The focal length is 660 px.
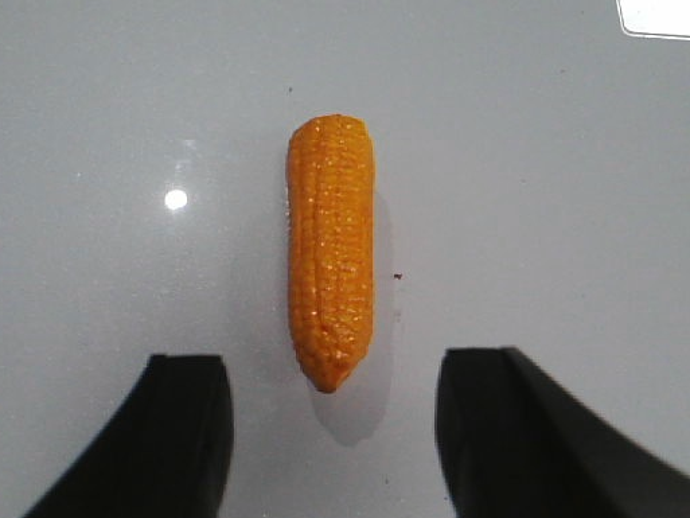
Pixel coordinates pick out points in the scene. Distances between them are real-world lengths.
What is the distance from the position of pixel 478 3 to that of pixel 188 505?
40.7 cm

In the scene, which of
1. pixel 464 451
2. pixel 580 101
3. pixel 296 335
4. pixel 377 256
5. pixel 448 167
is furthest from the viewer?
pixel 580 101

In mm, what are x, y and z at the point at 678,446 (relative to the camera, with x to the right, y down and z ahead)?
(147, 82, 306)

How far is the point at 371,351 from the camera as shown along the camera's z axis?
1.042ft

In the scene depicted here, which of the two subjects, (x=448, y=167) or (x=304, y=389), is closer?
(x=304, y=389)

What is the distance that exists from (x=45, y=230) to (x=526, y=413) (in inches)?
11.82

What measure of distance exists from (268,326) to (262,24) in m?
0.199

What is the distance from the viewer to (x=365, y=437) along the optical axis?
0.985 ft

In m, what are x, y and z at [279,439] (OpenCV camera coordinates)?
(-0.029, 0.079, 0.298)

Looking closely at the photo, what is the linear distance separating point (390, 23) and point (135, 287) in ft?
0.742

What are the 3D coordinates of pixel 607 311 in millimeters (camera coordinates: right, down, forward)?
(128, 25, 333)

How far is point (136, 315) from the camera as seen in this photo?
1.046 feet

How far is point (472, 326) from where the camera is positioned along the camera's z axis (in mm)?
326

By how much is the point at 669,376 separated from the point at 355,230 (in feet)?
0.531

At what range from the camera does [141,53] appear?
39.1 centimetres

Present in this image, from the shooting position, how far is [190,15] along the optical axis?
0.406 metres

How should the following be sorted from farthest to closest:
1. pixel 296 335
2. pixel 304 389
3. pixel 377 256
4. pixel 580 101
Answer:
pixel 580 101 > pixel 377 256 > pixel 304 389 > pixel 296 335

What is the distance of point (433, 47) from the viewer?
0.404 m

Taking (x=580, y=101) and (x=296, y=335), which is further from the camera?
(x=580, y=101)

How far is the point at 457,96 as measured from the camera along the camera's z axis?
0.388 m

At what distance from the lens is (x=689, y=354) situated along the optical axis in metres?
0.325

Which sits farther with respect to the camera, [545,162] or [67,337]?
[545,162]
